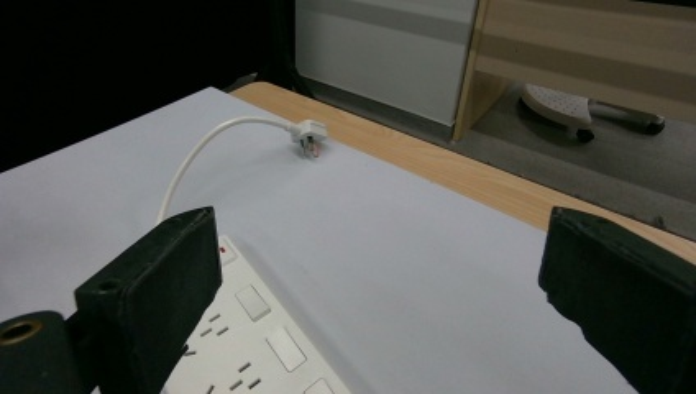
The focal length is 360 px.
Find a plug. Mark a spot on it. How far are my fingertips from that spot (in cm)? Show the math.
Where the fingertips would meet: pixel (375, 217), depth ≈ 11.2 cm
Plug: pixel (307, 132), depth ≈ 40.9 cm
Ahead = object depth - fingertip depth = 40.9 - 11.2 = 29.7 cm
Right of the fingertips ≈ -5.4 cm
Down from the fingertips ≈ -8.0 cm
Total distance = √(ahead² + right² + down²) = √(29.7² + (-5.4)² + (-8.0)²) = 31.2 cm
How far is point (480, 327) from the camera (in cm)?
26.4
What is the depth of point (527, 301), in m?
0.280
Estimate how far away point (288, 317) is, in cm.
24.5
